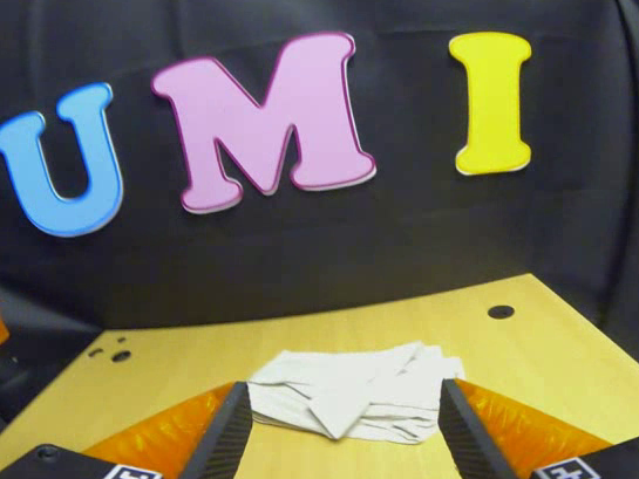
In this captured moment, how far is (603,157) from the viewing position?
2.021 feet

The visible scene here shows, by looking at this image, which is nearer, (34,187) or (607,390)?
(607,390)

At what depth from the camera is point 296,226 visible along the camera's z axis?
71.6 centimetres

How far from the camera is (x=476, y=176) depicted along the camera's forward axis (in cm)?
66.9

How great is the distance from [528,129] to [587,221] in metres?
0.283

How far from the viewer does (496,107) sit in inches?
23.78

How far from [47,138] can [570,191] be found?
1.128 m

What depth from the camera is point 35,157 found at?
2.025ft

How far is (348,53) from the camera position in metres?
0.569

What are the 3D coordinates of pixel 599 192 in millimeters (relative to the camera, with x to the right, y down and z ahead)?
(609, -111, 645)

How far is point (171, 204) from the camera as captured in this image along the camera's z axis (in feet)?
2.263

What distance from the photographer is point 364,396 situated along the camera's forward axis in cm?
50.0

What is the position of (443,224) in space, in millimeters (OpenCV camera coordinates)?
(247, -33, 718)

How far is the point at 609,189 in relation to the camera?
630 mm

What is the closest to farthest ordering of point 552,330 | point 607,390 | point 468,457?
point 468,457, point 607,390, point 552,330

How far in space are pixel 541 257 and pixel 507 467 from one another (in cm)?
81.7

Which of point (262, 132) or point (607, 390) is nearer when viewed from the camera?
point (607, 390)

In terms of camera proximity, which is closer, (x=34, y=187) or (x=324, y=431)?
(x=324, y=431)

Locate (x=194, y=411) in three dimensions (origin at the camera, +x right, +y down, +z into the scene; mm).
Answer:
(-46, 71, 118)

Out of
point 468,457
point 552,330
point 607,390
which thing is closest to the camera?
point 468,457

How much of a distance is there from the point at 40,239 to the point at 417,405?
0.886 metres

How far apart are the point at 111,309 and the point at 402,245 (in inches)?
28.05

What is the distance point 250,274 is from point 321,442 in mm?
418
